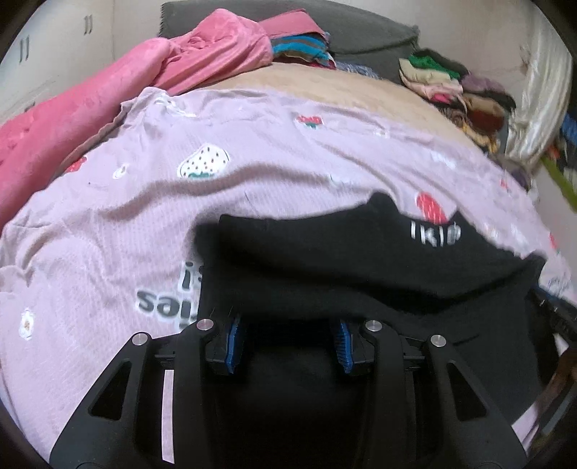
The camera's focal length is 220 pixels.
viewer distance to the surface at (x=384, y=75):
135.5 cm
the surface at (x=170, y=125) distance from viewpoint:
27.7 cm
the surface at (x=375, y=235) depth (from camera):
18.7 cm
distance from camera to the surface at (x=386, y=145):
35.5 cm
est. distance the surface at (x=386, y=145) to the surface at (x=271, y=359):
38.6 cm
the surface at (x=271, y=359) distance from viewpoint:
9.4 cm
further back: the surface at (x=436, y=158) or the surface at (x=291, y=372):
The surface at (x=436, y=158)
